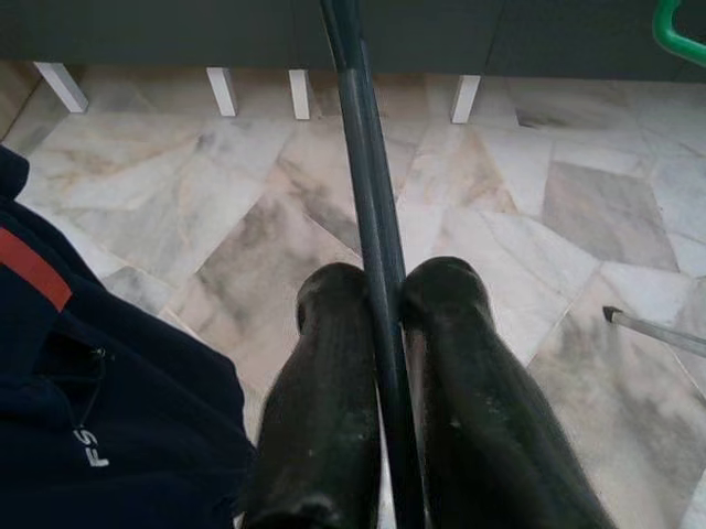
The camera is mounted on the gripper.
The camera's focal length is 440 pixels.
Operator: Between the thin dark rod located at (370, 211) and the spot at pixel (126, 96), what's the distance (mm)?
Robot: 1327
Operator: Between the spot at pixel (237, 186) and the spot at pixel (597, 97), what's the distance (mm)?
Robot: 954
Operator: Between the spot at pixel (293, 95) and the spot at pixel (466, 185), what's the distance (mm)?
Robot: 458
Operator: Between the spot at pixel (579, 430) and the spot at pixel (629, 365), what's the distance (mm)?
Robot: 167
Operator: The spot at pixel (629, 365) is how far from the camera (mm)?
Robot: 818
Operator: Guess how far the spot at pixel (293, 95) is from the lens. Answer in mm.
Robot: 1046
